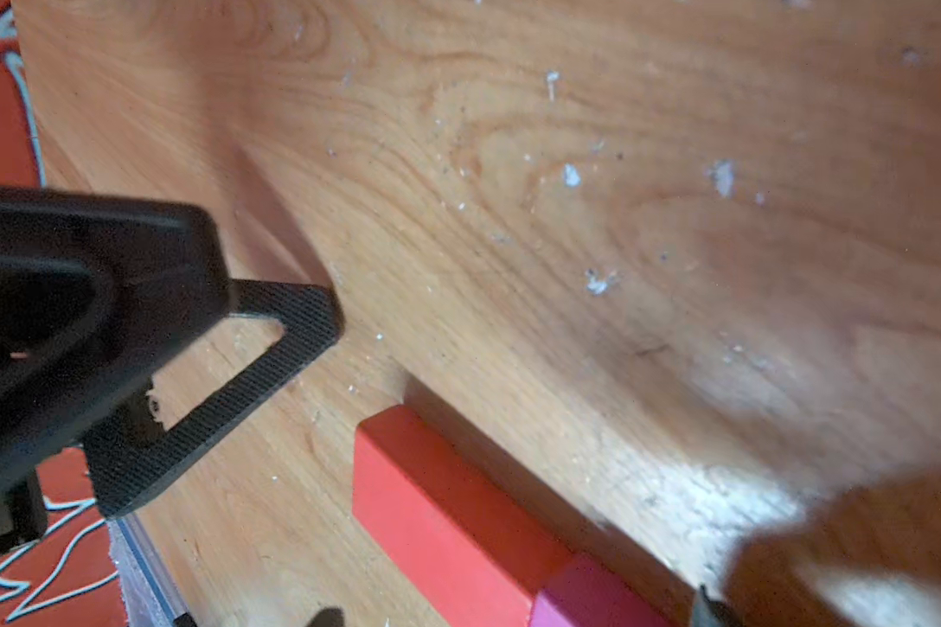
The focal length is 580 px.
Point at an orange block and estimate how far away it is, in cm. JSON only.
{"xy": [465, 543], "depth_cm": 12.5}
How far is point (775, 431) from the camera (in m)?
0.090
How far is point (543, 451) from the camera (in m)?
0.127
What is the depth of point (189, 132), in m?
0.221
